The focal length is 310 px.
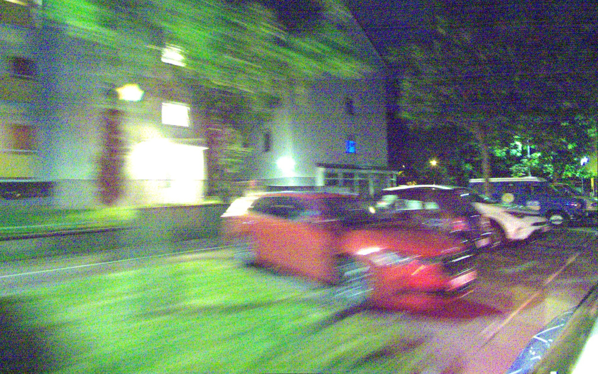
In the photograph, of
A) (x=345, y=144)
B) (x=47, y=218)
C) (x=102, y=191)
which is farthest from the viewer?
(x=345, y=144)

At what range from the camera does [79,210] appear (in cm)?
1020

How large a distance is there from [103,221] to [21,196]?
7.57 m

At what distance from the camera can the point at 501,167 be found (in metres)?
33.1

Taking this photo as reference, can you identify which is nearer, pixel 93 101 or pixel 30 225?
pixel 30 225

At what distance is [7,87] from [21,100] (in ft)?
1.78

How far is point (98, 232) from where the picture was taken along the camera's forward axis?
8.13m

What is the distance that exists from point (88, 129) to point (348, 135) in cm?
1592

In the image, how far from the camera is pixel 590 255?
273 inches

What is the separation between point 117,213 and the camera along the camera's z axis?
9371 mm

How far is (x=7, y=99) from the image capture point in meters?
11.3

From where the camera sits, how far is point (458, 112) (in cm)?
1046

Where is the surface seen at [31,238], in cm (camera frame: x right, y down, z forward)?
(-617, 125, 724)

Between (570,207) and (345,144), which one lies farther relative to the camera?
(345,144)

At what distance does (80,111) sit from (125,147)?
241 cm

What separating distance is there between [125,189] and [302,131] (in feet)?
35.8

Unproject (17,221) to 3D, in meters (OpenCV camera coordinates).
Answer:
(-7.24, 0.95, 8.06)

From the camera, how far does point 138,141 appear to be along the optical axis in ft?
43.0

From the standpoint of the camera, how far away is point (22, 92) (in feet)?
38.1

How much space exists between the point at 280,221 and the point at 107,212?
23.4 ft

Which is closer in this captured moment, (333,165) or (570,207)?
(570,207)

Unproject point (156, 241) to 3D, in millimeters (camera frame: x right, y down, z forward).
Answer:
(-4058, 1615, 9030)

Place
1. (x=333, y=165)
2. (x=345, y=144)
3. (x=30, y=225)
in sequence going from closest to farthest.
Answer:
(x=30, y=225) < (x=333, y=165) < (x=345, y=144)
